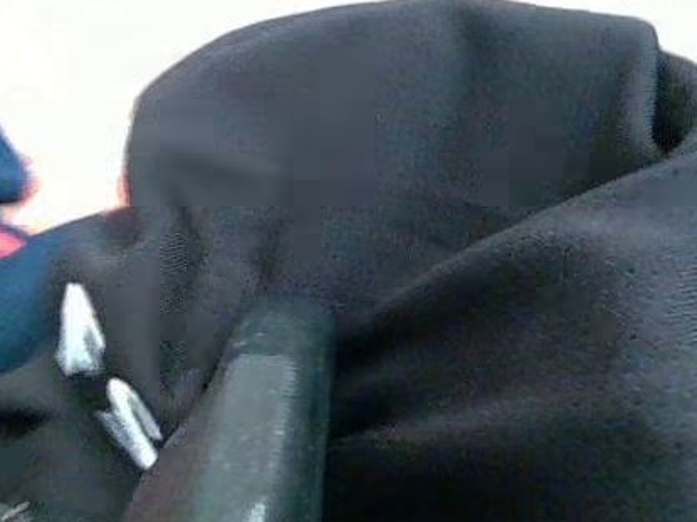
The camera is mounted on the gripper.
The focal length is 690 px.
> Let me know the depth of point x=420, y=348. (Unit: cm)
The camera is 8.5 cm from point x=420, y=348.
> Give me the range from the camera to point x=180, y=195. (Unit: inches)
4.7 in from the camera.
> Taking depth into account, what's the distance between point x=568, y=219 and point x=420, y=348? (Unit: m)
Straight line: 0.024 m.
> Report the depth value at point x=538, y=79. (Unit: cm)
Roughly 11.3 cm from the viewpoint.
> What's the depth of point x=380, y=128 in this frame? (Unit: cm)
Maybe 11.8 cm.
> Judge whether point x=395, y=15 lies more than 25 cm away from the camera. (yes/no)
no
